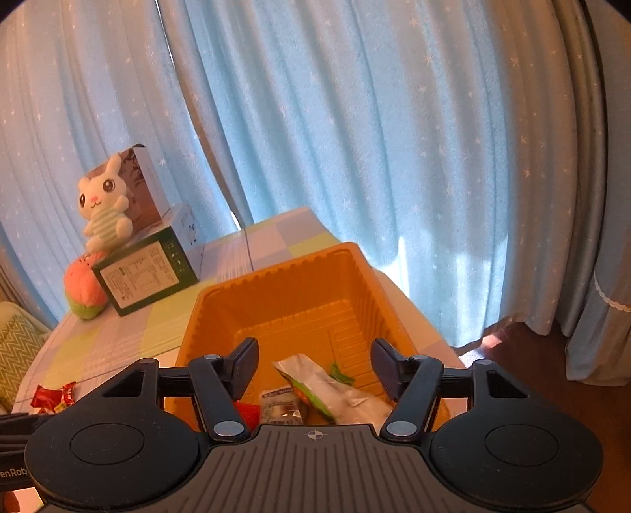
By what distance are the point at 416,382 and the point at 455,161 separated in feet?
2.61

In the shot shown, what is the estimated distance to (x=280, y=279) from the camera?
37.5cm

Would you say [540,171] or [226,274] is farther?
[540,171]

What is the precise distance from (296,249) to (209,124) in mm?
415

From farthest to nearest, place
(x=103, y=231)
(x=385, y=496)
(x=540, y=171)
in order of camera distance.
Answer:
(x=540, y=171) → (x=103, y=231) → (x=385, y=496)

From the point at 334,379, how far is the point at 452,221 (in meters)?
0.72

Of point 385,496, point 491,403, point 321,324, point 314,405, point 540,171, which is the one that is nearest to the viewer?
point 385,496

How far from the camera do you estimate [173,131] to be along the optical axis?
0.64m

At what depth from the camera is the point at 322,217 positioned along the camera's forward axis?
2.708 feet

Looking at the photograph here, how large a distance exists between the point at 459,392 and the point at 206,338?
0.30m

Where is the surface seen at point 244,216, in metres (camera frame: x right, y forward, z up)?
(-0.191, 0.795, 0.157)

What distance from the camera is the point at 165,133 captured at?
2.099 feet

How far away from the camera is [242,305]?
1.247ft

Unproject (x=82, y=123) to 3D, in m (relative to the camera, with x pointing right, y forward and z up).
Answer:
(-0.767, 0.660, 0.494)

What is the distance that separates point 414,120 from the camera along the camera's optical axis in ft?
2.27

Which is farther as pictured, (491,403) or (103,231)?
(103,231)

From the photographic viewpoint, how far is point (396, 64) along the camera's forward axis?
24.27 inches

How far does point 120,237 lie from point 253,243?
0.29 m

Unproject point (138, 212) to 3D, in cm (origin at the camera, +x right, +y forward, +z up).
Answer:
(-39.0, 56.7, 13.3)

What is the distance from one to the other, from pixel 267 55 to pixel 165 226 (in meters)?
0.48

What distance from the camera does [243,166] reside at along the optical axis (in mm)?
765

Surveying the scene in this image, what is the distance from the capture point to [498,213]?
2.545 ft

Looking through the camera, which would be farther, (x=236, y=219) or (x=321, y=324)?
(x=236, y=219)
